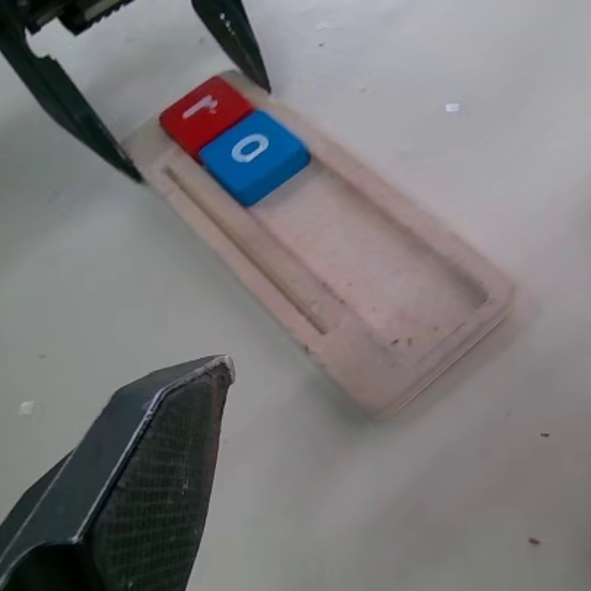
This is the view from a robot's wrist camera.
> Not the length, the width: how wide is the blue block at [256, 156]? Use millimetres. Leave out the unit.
34
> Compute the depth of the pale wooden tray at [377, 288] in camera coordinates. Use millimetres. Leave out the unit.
186
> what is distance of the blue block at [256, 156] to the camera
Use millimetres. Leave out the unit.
219
